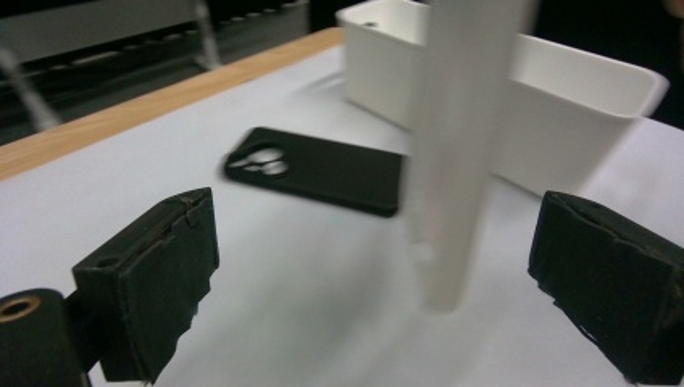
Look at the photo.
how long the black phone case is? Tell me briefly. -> It comes to about 15.4 cm.
